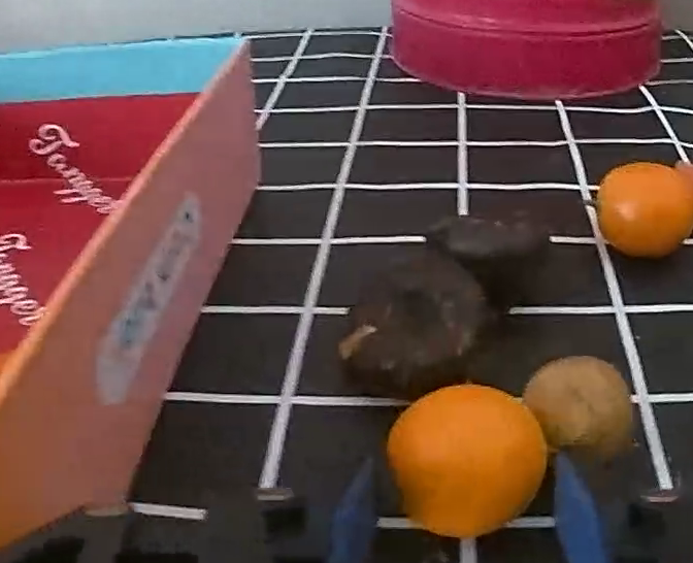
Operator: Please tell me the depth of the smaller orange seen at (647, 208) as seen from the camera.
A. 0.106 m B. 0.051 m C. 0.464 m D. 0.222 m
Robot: D
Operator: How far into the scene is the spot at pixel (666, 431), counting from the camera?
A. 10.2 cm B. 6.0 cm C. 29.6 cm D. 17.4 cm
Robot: D
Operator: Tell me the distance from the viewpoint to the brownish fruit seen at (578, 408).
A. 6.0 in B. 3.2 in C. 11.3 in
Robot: A
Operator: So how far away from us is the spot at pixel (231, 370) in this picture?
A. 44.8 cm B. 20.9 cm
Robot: B
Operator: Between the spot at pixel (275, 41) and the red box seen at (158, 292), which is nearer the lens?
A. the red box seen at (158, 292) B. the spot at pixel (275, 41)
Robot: A
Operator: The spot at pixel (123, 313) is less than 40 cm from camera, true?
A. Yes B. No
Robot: A
